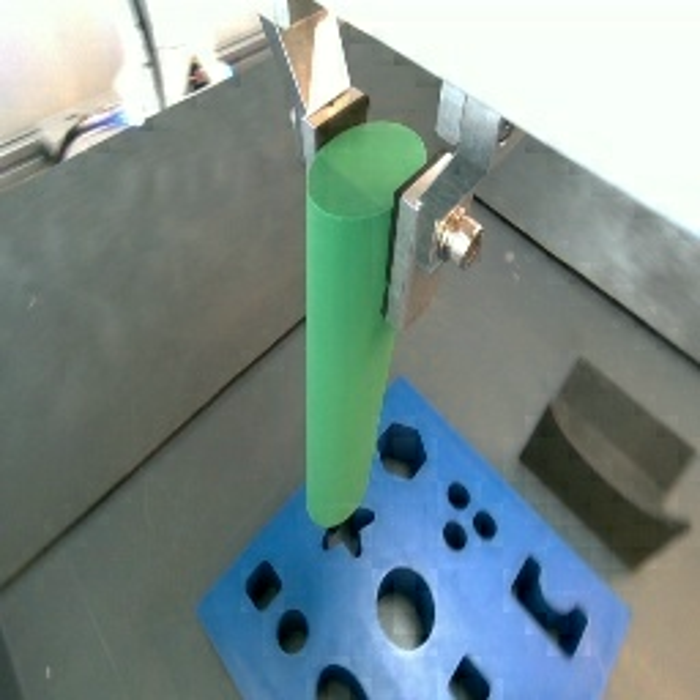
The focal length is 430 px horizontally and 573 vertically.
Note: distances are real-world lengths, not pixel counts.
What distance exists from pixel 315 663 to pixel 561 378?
34.9 cm

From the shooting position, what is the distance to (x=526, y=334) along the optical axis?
0.505 m

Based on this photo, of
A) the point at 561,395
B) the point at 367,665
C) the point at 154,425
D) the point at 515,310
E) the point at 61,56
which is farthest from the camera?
the point at 61,56

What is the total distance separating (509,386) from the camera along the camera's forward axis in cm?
46.8

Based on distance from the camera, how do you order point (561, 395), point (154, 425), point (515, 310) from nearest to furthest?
point (154, 425)
point (561, 395)
point (515, 310)

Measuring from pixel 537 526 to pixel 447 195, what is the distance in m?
0.300

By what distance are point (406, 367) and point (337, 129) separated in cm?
35.7

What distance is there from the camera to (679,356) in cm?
49.5

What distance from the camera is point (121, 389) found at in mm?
393

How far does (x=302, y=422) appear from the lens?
0.440 meters

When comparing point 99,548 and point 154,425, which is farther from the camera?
point 154,425

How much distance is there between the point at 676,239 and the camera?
0.491m

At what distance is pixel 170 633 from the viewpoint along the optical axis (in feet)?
1.126

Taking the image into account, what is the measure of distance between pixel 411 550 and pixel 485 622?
0.207 ft

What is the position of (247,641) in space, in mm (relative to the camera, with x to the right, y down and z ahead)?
(-66, 151, 297)

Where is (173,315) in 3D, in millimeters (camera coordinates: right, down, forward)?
(-164, -27, 416)

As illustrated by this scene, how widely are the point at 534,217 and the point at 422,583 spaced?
422 millimetres

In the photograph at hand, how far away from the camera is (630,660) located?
342mm

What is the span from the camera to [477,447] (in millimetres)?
431

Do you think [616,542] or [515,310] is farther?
[515,310]

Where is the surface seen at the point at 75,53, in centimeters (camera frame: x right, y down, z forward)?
(-39.2, -33.1, 62.3)

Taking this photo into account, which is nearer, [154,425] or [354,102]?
[354,102]

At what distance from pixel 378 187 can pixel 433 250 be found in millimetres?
22
